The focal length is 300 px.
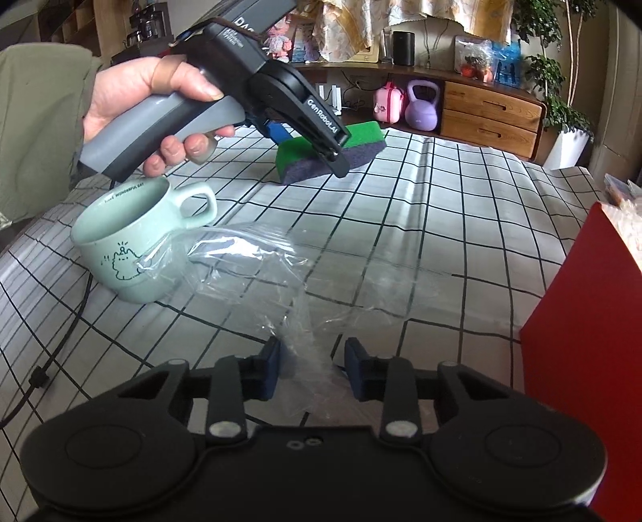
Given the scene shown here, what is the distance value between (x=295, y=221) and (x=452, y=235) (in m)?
0.138

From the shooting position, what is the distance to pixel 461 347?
162mm

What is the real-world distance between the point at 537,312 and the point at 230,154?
1.341 feet

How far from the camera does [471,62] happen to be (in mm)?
1009

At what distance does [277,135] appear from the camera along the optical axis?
0.908 feet

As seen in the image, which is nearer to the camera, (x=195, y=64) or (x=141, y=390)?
(x=141, y=390)

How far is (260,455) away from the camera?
2.09 inches

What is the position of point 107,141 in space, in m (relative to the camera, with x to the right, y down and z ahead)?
(-0.131, -0.082, 0.141)

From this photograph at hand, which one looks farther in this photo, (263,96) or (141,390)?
(263,96)

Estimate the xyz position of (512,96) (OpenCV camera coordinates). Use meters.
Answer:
(0.883, -0.792, 0.947)

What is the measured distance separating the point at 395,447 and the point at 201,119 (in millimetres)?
215

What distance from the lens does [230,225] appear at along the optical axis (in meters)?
0.260

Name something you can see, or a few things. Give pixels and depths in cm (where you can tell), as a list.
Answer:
- pale green mug (133, 249): 15.3 cm
- red box (582, 321)

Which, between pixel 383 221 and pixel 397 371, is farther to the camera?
pixel 383 221

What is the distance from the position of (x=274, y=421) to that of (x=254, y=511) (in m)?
0.108

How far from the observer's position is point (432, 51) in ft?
3.941

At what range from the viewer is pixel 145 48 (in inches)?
55.82

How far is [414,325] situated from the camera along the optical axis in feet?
0.581
